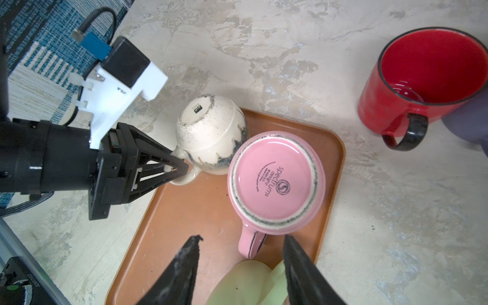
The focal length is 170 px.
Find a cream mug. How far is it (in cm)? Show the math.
Position in the image: (211, 123)
Edges: (204, 171), (218, 96)
Span in pixels = √((218 - 204)² + (171 - 96)²) = 76 px
Real span ≈ 9.4 cm
Distance from the camera = focal length × real span / span in pixels = 170 × 9.4 / 76 = 21.0 cm
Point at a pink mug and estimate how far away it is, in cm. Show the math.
Position in the image: (277, 175)
Edges: (230, 200), (325, 183)
Span in pixels = √((325 - 230)² + (200 - 183)²) = 97 px
Real span ≈ 8.0 cm
Distance from the camera = focal length × real span / span in pixels = 170 × 8.0 / 97 = 14.0 cm
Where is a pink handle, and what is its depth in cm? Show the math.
Position in the image: (251, 240)
Edges: (240, 237), (259, 247)
Span in pixels = √((259 - 240)² + (247 - 237)²) = 21 px
Real span ≈ 2.3 cm
Distance from the camera = focal length × real span / span in pixels = 170 × 2.3 / 21 = 18.6 cm
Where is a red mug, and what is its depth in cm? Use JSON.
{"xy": [429, 72], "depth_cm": 21.5}
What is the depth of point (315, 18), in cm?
33.4
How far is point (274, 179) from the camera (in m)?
0.15
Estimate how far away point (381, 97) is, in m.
0.19
